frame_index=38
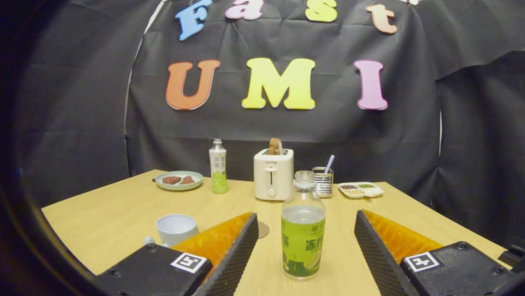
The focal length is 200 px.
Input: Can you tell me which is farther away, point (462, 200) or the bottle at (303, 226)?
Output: Point (462, 200)
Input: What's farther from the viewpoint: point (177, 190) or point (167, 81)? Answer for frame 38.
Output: Point (167, 81)
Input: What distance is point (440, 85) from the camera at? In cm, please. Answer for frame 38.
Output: ~66.3 cm
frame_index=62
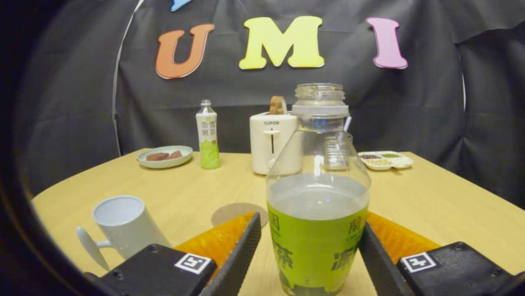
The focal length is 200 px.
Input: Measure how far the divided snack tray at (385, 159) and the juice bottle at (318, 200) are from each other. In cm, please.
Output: ~50.2 cm
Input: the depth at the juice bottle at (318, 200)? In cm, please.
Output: ~9.3 cm
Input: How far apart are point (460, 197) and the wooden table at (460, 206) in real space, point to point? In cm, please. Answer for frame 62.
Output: ~4.0 cm
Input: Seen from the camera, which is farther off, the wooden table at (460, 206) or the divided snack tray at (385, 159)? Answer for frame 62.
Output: The divided snack tray
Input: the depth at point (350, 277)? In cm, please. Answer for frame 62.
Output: ~14.3 cm
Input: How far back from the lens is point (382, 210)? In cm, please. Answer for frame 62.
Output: ~26.4 cm
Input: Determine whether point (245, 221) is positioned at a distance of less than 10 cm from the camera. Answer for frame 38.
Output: No
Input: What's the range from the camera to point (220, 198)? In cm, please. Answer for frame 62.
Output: ~36.6 cm
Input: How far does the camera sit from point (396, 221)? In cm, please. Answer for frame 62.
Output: ~22.5 cm
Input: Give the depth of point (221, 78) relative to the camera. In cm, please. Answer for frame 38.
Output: ~92.8 cm
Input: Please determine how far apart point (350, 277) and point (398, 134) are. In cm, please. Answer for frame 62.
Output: ~74.6 cm
